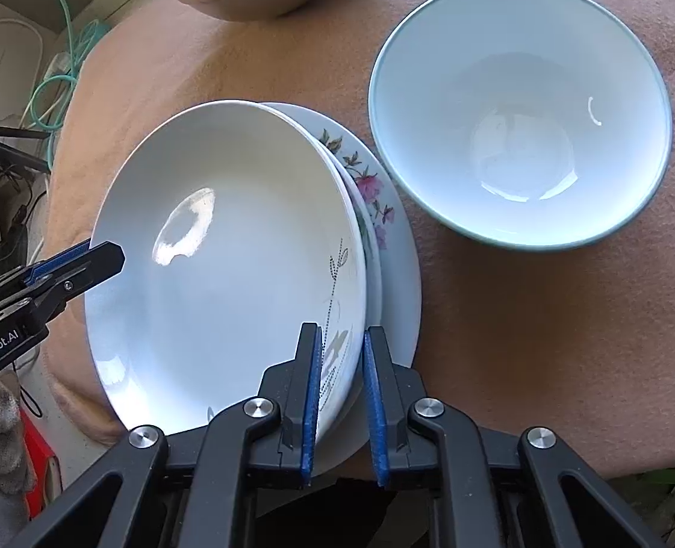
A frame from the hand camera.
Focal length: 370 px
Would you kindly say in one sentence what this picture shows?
It shows a black and blue robotic gripper at the edge of a stack of decorated dishes, with a bowl beside them on a brown cloth.
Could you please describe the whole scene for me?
A stack of pale dishes with plant and flower decorations sits on a surface covered with brown cloth, next to a whitish bowl with a blue-green rim. Black gripper jaws with blue inner faces reach in from the bottom at the edge of the stack, and part of another black arm is visible at the left. Some cables and a grey fabric item can be seen beyond the cloth on the left.
In terms of distance to the camera, which is greater: the spot at pixel (x=143, y=114) or the spot at pixel (x=535, y=202)? Tell me briefly.
The spot at pixel (x=143, y=114) is the more distant one.
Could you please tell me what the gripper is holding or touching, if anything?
The edge of the stacked dishes, between its jaws
What's the distance from my viewpoint to the pale blue bowl near (x=521, y=114)? Tell me briefly.
About 126 mm from the camera.
Along the viewing direction, how far away is the flat floral plate near (x=376, y=217)? Tell me briefly.
Somewhere near 149 mm.
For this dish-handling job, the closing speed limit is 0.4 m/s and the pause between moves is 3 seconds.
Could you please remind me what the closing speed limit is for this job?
The closing speed limit is 0.4 m/s.
